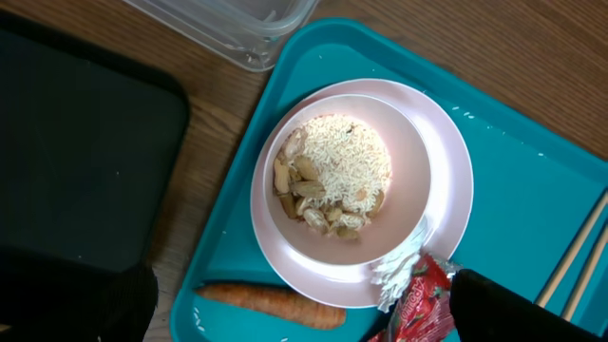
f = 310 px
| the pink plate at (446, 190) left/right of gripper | right |
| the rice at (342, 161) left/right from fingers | right 1.2 in |
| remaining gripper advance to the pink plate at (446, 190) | 6.5 in |
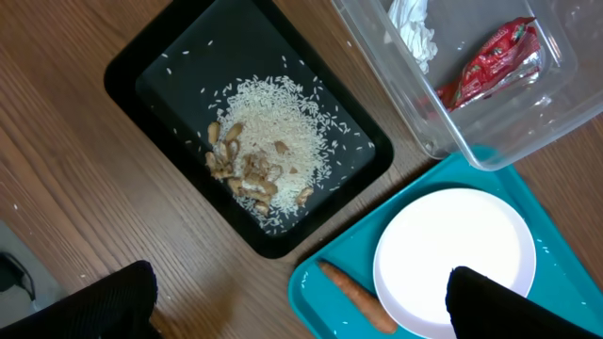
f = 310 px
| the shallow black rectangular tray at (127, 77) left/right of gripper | left |
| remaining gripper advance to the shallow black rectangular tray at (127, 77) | 10.8 in |
